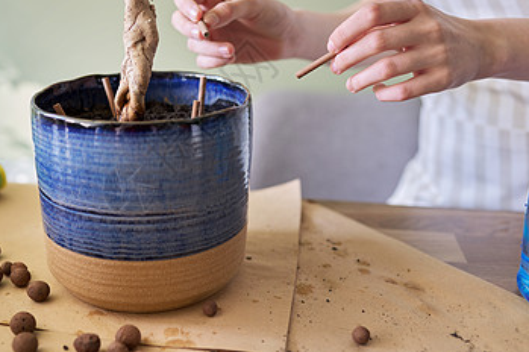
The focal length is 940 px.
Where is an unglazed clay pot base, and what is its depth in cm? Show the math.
Position in the image: (146, 276)
Opposite edges: (59, 281), (235, 273)
Apparent size = sqrt((235 - 59)^2 + (281 - 273)^2) = 176 px
Real size: about 14.1 cm
Distance = focal length * real size / apparent size = 940 * 14.1 / 176 = 75.3 cm
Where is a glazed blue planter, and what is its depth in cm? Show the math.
Position in the image: (143, 170)
Opposite edges: (38, 175), (249, 164)
Apparent size = sqrt((249 - 38)^2 + (175 - 164)^2) = 211 px
Real size: about 16.5 cm
Distance = focal length * real size / apparent size = 940 * 16.5 / 211 = 73.5 cm
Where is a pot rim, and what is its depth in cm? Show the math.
Position in the image: (141, 123)
Opposite edges: (32, 110), (250, 94)
Apparent size = sqrt((250 - 32)^2 + (110 - 94)^2) = 219 px
Real size: about 16.6 cm
Distance = focal length * real size / apparent size = 940 * 16.6 / 219 = 71.3 cm
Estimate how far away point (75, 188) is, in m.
0.740
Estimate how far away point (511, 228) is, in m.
0.929
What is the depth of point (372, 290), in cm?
81.0
